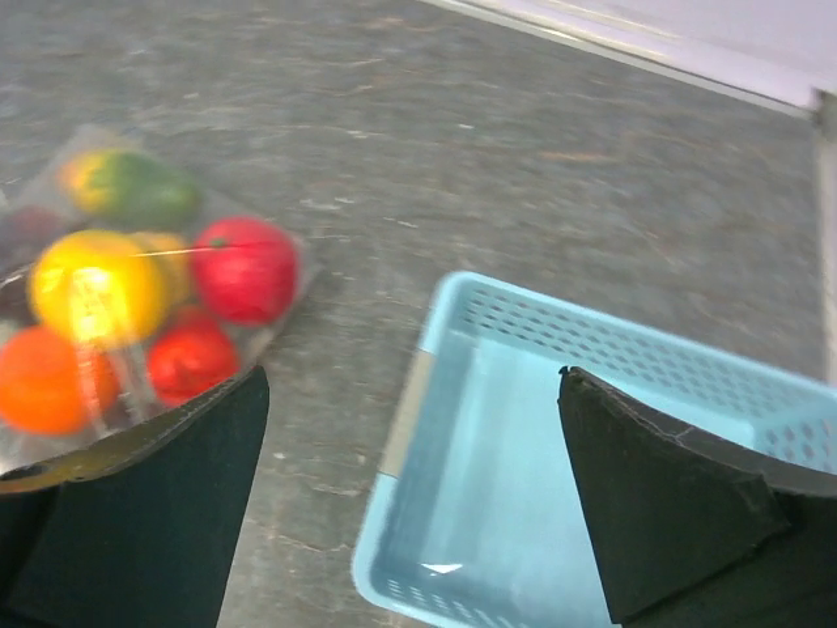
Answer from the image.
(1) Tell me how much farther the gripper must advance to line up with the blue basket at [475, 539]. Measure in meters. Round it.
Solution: Close to 0.02 meters.
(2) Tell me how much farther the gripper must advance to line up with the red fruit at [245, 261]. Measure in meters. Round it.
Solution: Close to 0.17 meters.
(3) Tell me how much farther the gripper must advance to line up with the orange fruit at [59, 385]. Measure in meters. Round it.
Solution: Close to 0.08 meters.
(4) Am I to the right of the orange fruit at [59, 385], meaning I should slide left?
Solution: yes
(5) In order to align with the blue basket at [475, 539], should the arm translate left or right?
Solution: Hmm, right.
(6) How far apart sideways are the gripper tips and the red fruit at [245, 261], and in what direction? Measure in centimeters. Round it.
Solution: 12 centimeters left, more or less.
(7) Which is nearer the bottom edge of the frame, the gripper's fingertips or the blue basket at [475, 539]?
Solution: The blue basket at [475, 539] is nearer the bottom of the frame than the gripper's fingertips.
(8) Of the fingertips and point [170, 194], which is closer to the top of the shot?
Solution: Point [170, 194] is closer to the top edge than the fingertips.
